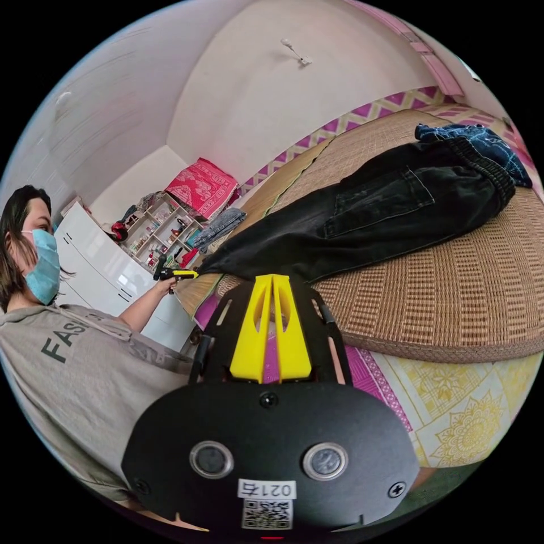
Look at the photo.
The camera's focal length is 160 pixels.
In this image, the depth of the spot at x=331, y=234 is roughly 12.6 in.
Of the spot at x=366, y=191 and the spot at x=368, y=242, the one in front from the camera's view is the spot at x=368, y=242.
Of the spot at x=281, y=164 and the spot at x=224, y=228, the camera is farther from the spot at x=281, y=164.
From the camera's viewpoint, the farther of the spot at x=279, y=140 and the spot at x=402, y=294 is the spot at x=279, y=140.
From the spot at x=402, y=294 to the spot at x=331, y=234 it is 7.3 in.
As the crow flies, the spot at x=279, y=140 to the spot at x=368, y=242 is 93.1 in.
